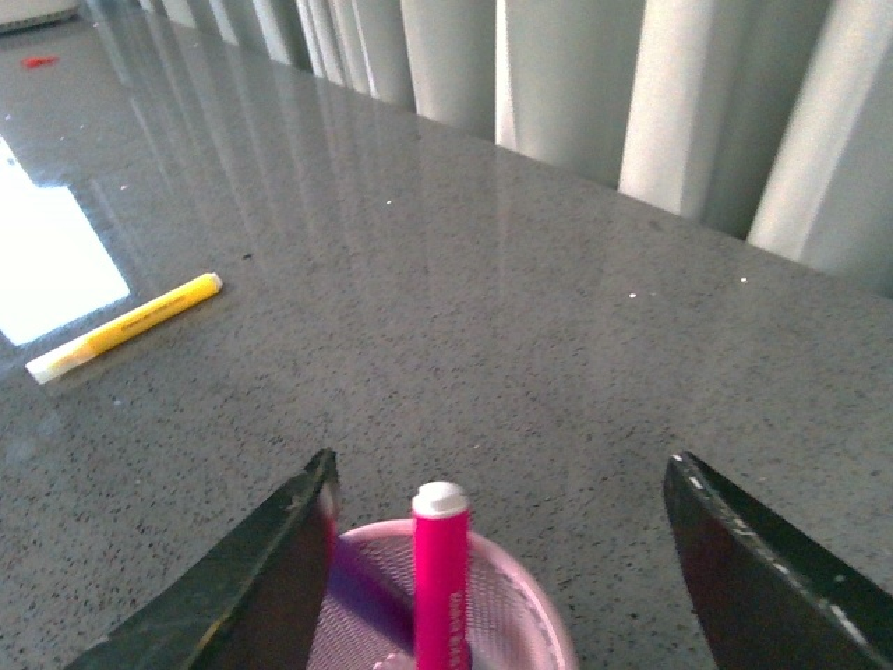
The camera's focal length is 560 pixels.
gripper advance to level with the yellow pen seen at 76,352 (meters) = 0.242
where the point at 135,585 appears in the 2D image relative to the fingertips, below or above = below
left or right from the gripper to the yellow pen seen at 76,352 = left
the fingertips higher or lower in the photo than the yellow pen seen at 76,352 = lower
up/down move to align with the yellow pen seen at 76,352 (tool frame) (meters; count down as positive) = 0.123
